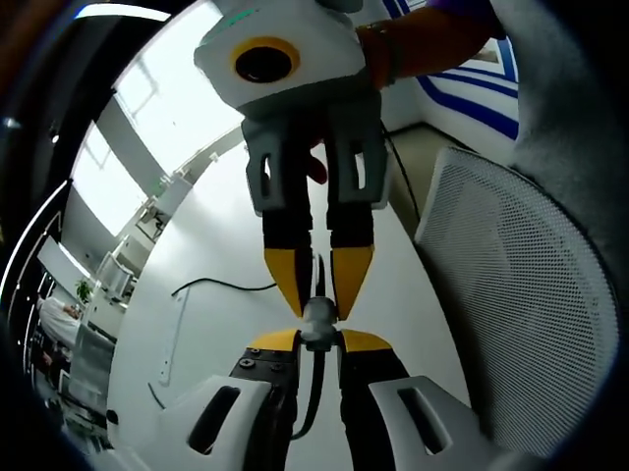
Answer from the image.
How far does point (238, 133) lie from the point of view of this shot? Roughly is fine.
207 centimeters.
Which is nearer to us in this shot, point (234, 346) or point (428, 90)?
Point (234, 346).
How far away does point (326, 84) sit from the point where this was shot? Roughly is fine.
8 centimeters.
Give me the depth of point (384, 98). Roughly is fine.
181 centimeters.
Quick one: depth of point (409, 138)? Roughly is fine.
198 centimeters.
Along the viewing direction, how far away is point (410, 97)? Roughly is fine.
176 centimeters.
